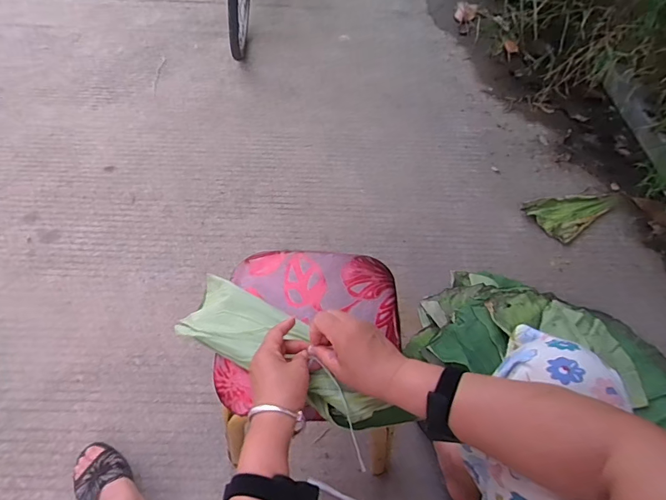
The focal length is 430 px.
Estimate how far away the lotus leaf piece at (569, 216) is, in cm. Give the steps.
Edge pixels: (522, 209), (616, 201)
Real span ≈ 29.9 cm
Apparent span = √((616 − 522)² + (209 − 201)²) = 94 px
Distance from the camera = focal length × real span / apparent span = 430 × 29.9 / 94 = 136.8 cm
